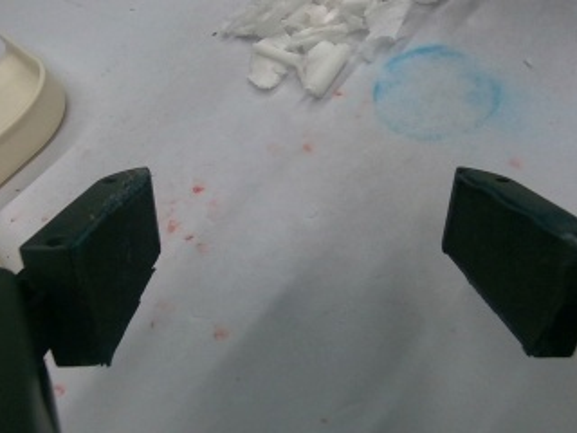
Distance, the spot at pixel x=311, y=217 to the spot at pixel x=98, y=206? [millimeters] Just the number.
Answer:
74
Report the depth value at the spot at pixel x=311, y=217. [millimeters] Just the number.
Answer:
136
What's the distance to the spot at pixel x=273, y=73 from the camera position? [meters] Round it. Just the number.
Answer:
0.18
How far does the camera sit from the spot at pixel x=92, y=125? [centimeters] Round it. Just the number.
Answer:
19
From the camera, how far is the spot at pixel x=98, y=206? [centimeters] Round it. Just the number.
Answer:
8
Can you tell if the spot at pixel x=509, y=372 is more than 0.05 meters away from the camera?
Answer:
yes
